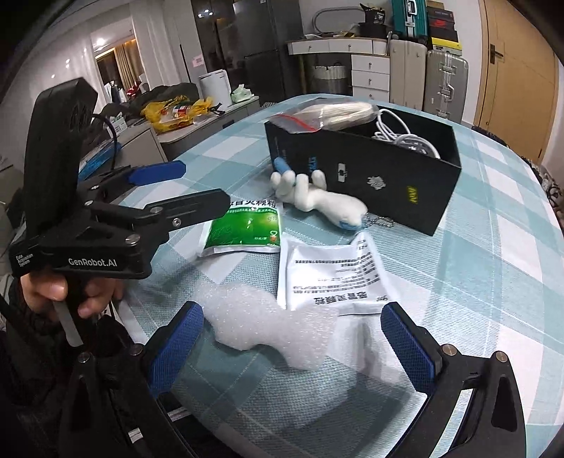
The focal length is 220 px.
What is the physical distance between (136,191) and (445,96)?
195.4 centimetres

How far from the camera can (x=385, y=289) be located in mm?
134

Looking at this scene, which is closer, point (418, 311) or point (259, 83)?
point (418, 311)

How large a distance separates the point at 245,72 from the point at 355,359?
9.552 ft

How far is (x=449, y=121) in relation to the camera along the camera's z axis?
382 mm

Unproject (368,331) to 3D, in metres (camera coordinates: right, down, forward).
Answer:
(0.049, 0.057, 0.127)

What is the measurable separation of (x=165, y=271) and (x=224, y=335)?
0.102 m

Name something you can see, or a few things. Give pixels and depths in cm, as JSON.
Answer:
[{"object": "black box", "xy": [370, 176], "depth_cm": 16.6}, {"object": "white plush toy", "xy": [317, 201], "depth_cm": 18.3}, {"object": "white sachet", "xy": [328, 278], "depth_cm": 14.7}, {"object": "white foam sheet", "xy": [268, 324], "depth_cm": 11.3}, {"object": "green sachet", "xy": [243, 229], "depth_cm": 18.0}]

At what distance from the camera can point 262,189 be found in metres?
0.236

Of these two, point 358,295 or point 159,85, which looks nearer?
point 358,295

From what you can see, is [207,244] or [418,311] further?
[207,244]

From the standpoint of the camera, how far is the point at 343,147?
160 millimetres

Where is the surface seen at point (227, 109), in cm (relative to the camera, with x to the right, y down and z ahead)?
(-32.4, -67.6, 89.5)

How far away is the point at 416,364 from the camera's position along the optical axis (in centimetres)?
6.8

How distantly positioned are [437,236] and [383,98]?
1.912m

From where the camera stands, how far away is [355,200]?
17.7 cm

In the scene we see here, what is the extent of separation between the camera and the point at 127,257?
3.01 inches

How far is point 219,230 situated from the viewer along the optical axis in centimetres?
18.2
